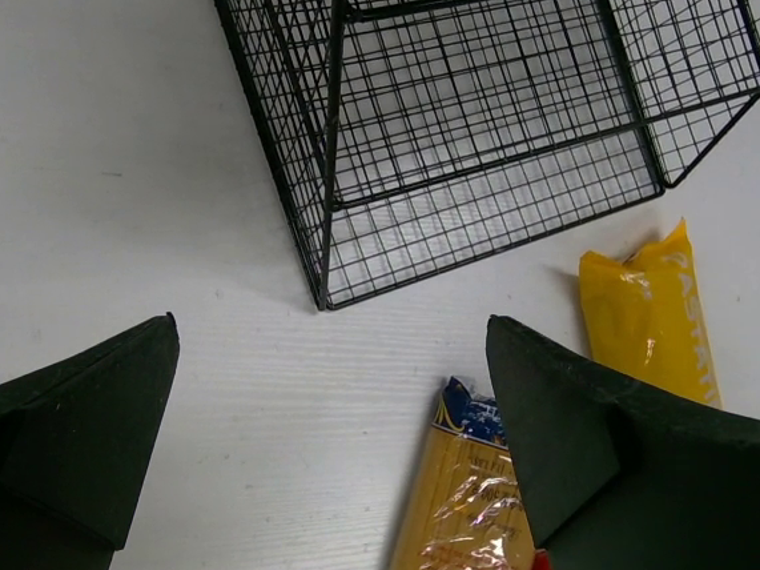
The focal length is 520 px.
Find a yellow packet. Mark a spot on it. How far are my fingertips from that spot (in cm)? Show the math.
Where the fingertips would meet: pixel (329, 326), depth ≈ 14.9 cm
Yellow packet: pixel (643, 314), depth ≈ 30.1 cm
Ahead = object depth − fingertip depth = 30.1 − 14.9 = 15.2 cm
Right of the fingertips ≈ 17.7 cm
Down from the fingertips ≈ 1.0 cm
Total distance = √(ahead² + right² + down²) = √(15.2² + 17.7² + 1.0²) = 23.4 cm
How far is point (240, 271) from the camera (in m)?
0.280
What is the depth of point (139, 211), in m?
0.269
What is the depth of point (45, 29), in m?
0.263
